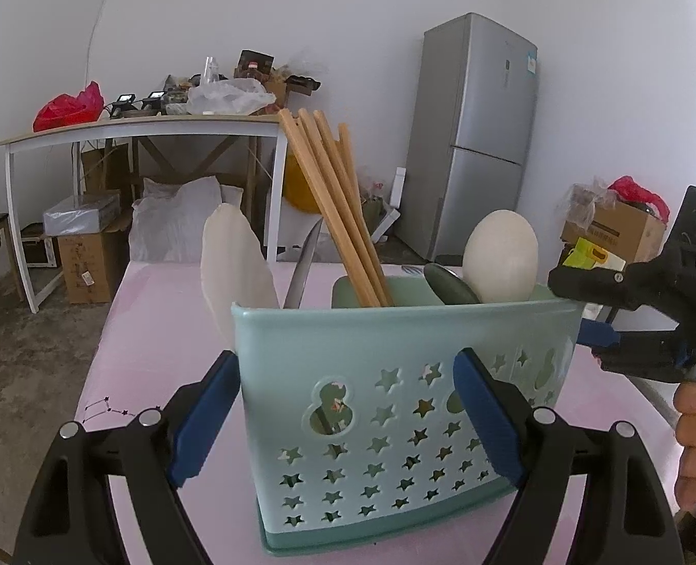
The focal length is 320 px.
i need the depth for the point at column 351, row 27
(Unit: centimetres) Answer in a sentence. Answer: From the viewpoint of this photo, the point at column 351, row 27 is 165.1 centimetres away.
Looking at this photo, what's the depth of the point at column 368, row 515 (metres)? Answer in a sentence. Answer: The estimated depth of the point at column 368, row 515 from the camera is 0.125 metres.
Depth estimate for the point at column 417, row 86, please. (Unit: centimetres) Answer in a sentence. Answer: The camera is separated from the point at column 417, row 86 by 192.6 centimetres.
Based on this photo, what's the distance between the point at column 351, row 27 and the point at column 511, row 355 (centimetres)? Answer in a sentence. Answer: The direct distance between the point at column 351, row 27 and the point at column 511, row 355 works out to 235.1 centimetres.
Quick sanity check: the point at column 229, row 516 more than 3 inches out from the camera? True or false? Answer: True
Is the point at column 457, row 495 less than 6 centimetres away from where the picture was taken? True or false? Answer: False
